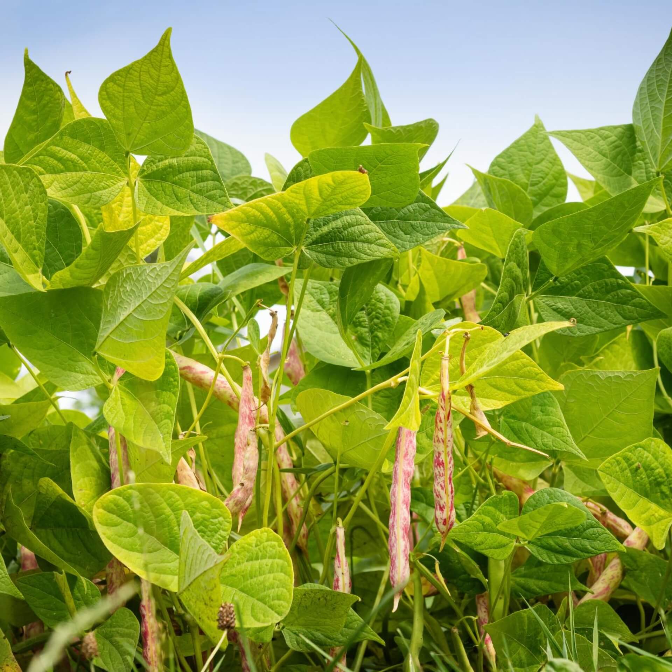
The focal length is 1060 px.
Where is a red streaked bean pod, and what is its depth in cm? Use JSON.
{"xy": [443, 455], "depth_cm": 61.8}
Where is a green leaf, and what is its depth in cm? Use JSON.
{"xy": [292, 212], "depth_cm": 66.8}
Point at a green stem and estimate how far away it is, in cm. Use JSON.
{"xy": [344, 406], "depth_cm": 67.1}
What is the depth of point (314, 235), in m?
0.71
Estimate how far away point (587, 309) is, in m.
0.83
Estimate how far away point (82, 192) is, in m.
0.68
